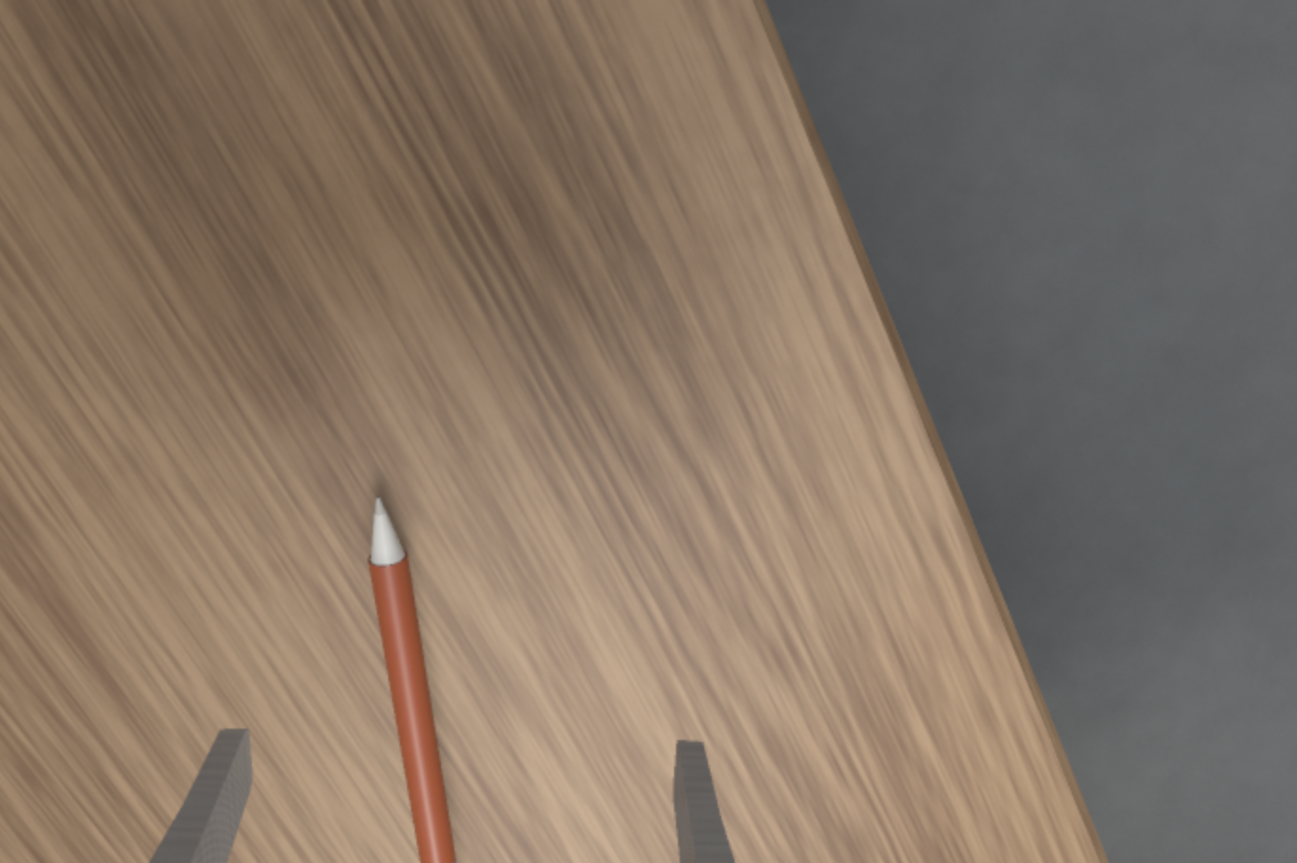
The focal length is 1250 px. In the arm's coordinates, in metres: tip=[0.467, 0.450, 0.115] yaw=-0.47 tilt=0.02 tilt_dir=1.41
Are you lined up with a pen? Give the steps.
Pen: at (413, 708)
Going straight down, the gripper lands at: (493, 525)
Offset right in the image ≈ -0.015 m
Offset up in the image ≈ -0.037 m
Image right, in the arm's axes = (cos(yaw), sin(yaw)) = (cos(-0.47), sin(-0.47)) = (0.892, -0.453)
Image up, in the arm's axes = (-sin(yaw), cos(yaw)) = (0.453, 0.892)
Move = offset right · image right + offset up · image up = -0.015 · (0.892, -0.453) + (-0.037) · (0.453, 0.892) = (-0.030, -0.026) m
Goal = tip + move = (0.467, 0.450) + (-0.030, -0.026) = (0.437, 0.424) m
Distance to move = √((-0.030)² + (-0.026)²) = 0.040 m
Lined up (within 0.02 m)? 0.040 ≥ 0.02, so no
